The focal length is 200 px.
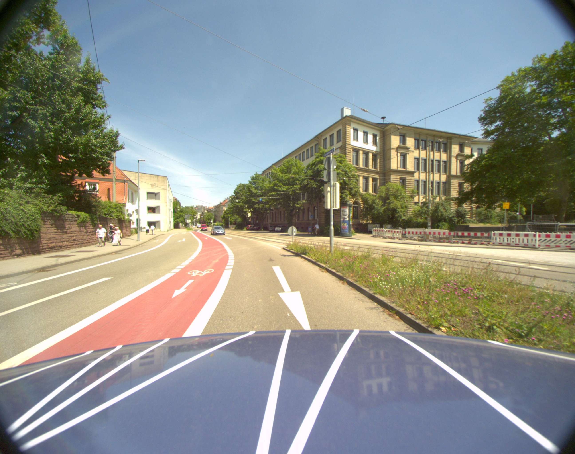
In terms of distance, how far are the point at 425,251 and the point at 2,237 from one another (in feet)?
70.7

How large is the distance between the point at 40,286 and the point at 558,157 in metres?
41.7

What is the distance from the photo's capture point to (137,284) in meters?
6.15

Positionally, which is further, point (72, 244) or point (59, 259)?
point (72, 244)

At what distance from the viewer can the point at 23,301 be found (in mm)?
4895

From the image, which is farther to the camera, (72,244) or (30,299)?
(72,244)

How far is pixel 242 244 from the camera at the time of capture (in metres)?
17.9

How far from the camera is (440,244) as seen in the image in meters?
17.0

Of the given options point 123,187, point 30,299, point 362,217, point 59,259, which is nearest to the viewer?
point 30,299

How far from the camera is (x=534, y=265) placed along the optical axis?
8143mm

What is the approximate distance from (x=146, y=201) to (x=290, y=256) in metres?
51.2

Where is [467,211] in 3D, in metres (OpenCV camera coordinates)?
(33.93, -3.34, 38.26)

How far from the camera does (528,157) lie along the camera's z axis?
2367 centimetres

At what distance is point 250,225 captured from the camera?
213ft

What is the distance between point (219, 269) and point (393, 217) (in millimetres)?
30007

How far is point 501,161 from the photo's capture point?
888 inches

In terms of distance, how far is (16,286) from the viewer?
6256 millimetres

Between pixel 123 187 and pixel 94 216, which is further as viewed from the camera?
pixel 123 187

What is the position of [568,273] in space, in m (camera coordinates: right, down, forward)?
(9.29, 1.48, 6.72)

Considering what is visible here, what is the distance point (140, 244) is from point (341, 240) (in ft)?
64.1

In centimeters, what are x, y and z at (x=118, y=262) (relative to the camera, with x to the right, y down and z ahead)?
(-863, 167, 1024)

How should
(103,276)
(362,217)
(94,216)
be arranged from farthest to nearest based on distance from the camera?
(362,217) → (94,216) → (103,276)

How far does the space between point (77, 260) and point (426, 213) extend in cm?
3138
